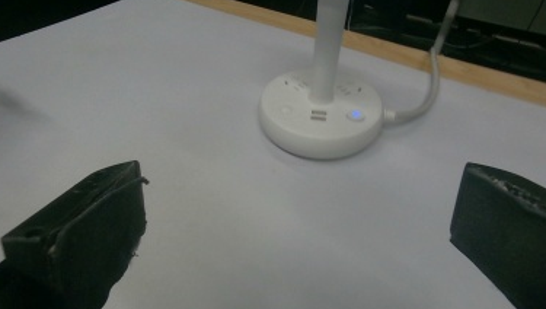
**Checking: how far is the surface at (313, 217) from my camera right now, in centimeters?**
24.2

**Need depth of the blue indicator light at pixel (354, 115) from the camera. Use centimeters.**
28.2

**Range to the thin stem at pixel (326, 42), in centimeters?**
25.7

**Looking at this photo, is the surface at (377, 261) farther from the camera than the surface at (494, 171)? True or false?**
true

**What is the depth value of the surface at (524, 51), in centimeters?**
155.1

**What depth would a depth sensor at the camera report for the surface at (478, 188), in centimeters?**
7.9

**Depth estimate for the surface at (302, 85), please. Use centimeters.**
32.0

